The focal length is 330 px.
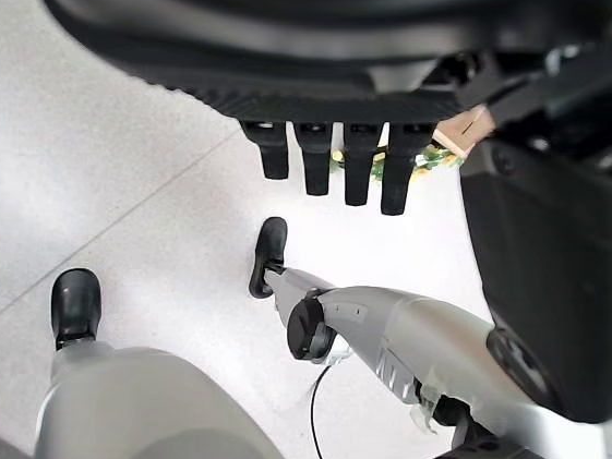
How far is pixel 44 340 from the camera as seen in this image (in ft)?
1.813

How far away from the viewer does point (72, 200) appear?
56.2 cm

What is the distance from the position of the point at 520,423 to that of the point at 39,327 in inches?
25.79

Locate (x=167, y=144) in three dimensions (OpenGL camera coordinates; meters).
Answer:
(-0.250, 0.154, -0.619)

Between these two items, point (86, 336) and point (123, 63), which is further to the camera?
point (86, 336)

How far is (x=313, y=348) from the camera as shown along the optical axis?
42.9 centimetres

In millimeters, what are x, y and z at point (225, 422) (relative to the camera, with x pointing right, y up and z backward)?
(-41, -100, -174)

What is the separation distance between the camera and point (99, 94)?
571 millimetres

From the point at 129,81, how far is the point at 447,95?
0.660 m

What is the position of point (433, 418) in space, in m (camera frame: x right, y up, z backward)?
(0.100, -0.149, -0.254)

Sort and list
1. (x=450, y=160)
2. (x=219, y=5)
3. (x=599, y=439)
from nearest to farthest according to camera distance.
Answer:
(x=219, y=5) < (x=599, y=439) < (x=450, y=160)

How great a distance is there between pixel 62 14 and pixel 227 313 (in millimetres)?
661

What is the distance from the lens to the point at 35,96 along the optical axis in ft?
1.753

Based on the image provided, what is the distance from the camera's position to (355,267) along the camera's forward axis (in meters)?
0.823

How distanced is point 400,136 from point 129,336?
24.63 inches

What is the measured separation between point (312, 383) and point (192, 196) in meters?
0.488

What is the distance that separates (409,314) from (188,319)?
47.5cm

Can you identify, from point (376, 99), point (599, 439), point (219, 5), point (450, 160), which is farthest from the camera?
point (450, 160)

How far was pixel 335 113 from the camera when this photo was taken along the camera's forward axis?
0.083 m

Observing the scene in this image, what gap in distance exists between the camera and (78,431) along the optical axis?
17.0 centimetres

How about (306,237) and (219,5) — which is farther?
(306,237)

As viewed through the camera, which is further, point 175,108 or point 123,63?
point 175,108

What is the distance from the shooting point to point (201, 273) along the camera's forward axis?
0.648m
